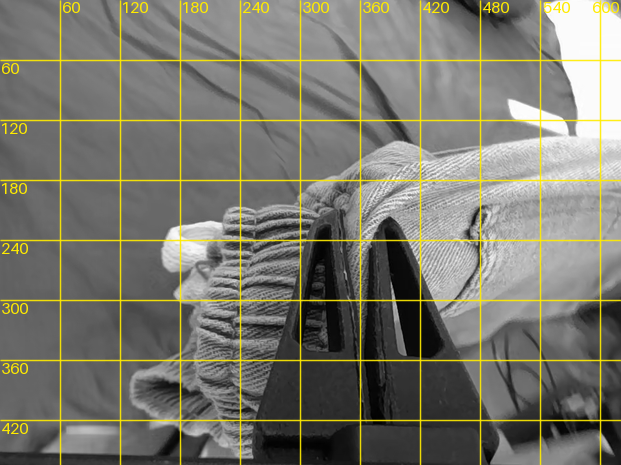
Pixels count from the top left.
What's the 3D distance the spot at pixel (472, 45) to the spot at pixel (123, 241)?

44.8 in

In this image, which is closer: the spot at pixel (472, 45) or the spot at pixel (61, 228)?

The spot at pixel (61, 228)

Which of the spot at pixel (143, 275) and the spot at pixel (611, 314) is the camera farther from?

The spot at pixel (611, 314)

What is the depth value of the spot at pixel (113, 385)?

18.5 in

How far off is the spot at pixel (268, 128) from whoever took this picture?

26.5 in

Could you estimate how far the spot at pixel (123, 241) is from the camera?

18.9 in

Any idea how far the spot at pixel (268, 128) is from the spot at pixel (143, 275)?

12.5 in

